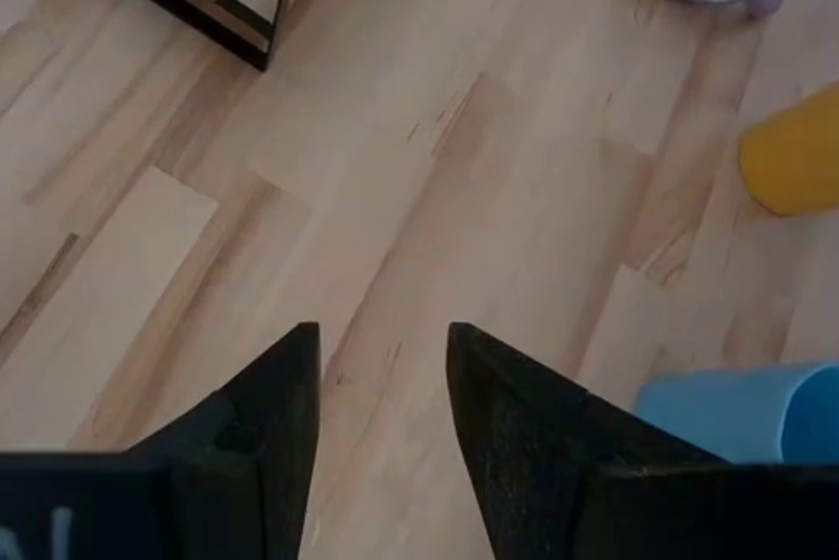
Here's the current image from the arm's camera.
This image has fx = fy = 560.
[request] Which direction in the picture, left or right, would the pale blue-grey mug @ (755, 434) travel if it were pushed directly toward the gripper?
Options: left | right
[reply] left
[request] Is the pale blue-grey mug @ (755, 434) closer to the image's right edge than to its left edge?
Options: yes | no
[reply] yes
